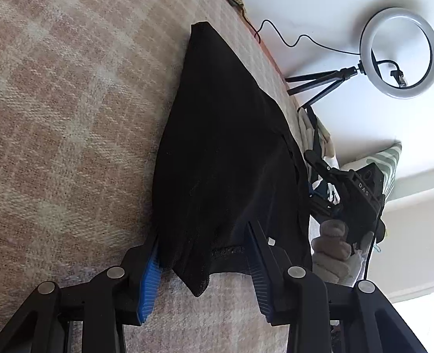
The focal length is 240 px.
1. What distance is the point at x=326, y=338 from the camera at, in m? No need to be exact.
Approx. 0.05 m
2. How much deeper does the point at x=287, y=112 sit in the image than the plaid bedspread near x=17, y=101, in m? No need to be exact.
Approx. 0.40 m
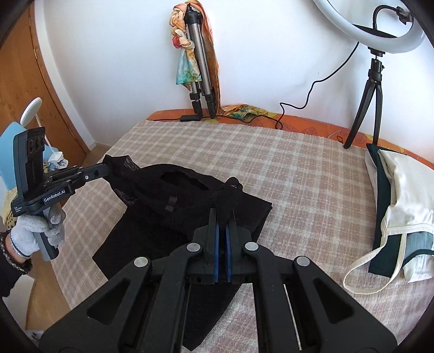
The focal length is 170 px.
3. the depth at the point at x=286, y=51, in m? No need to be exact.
Approx. 0.28 m
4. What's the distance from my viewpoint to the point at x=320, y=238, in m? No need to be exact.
Approx. 0.17 m
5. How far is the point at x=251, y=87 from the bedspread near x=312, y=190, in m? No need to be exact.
Approx. 0.30 m
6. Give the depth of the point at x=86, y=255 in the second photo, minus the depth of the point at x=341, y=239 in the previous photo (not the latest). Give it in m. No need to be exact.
-0.11 m
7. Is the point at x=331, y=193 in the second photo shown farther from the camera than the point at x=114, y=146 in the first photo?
Yes
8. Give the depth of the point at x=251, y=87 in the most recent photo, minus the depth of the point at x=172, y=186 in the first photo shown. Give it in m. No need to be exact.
0.26 m
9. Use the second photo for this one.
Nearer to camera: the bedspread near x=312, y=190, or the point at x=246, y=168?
The bedspread near x=312, y=190
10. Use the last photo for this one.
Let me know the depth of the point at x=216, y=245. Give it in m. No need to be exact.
Approx. 0.08 m
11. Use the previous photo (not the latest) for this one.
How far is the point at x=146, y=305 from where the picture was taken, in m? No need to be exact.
Approx. 0.07 m
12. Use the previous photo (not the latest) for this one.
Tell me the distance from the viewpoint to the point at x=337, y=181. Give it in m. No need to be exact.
Approx. 0.30 m
